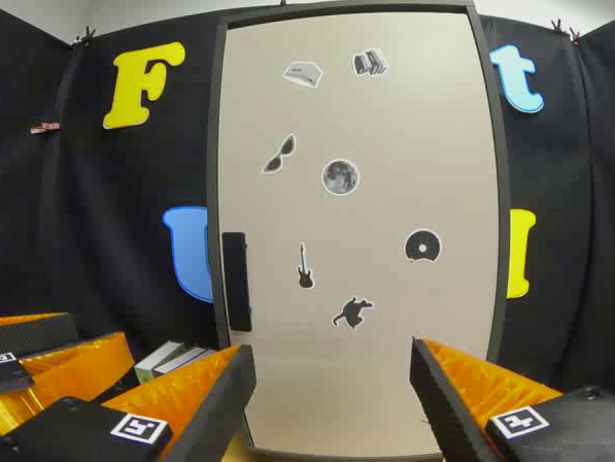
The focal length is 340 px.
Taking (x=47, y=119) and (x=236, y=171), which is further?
(x=47, y=119)

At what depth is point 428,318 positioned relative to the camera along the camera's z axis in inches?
15.09

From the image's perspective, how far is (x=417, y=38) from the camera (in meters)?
0.362

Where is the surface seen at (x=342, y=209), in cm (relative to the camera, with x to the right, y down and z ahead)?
(4.2, -2.9, 39.7)

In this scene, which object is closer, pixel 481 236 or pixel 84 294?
pixel 481 236

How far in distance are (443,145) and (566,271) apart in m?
0.782

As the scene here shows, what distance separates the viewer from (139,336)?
2.999ft

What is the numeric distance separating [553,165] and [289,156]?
2.890 ft

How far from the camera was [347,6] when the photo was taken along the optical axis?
14.78 inches

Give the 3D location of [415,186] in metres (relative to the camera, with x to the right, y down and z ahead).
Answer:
(0.129, -0.059, 0.378)

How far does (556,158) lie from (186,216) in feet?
3.659

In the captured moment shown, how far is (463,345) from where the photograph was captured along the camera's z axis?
374 mm

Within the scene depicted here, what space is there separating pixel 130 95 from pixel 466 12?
38.57 inches

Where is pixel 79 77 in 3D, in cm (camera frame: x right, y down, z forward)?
(-86.3, -60.7, 89.3)

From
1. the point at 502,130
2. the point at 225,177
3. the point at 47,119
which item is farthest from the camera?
the point at 47,119

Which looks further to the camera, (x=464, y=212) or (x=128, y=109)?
(x=128, y=109)

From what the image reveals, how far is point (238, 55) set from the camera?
415 millimetres

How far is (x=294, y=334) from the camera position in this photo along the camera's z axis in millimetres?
419

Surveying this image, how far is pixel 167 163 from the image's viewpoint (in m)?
0.872

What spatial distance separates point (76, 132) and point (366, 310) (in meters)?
1.116

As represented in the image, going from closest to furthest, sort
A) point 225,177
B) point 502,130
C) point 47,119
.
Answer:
point 502,130 < point 225,177 < point 47,119

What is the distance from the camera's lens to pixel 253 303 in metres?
0.427

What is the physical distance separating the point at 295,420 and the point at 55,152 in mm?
1158
